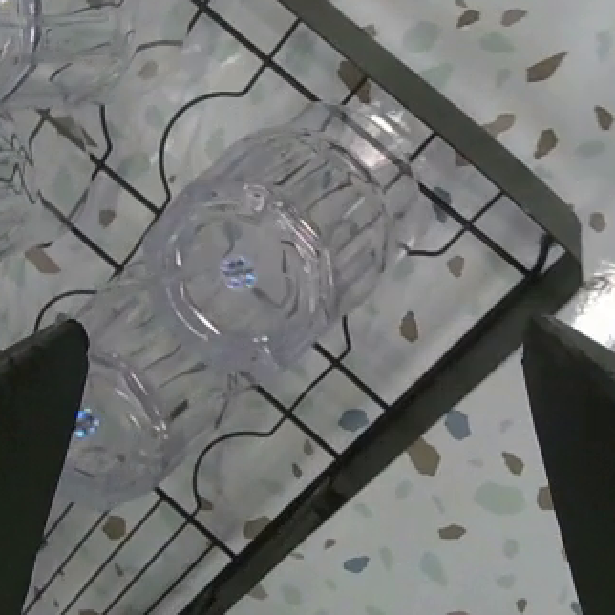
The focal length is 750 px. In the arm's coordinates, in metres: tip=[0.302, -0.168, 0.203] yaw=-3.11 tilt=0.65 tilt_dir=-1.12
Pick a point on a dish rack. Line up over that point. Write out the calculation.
Dish rack: at (136, 577)
Spot straight below the gripper: (451, 157)
Error right in the image ≈ -0.168 m
Error up in the image ≈ -0.253 m
Image right, in the arm's axes = (cos(yaw), sin(yaw)) = (cos(-3.11), sin(-3.11)) = (-1.000, -0.032)
Image up, in the arm's axes = (-sin(yaw), cos(yaw)) = (0.032, -1.000)
Move = error right × image right + error up × image up = -0.168 × (-1.000, -0.032) + (-0.253) × (0.032, -1.000) = (0.160, 0.258) m
Goal = tip + move = (0.302, -0.168) + (0.160, 0.258) = (0.462, 0.090) m
Distance to move = √(0.160² + 0.258²) = 0.304 m
Lined up to begin with (within 0.02 m)? 0.304 ≥ 0.02, so no
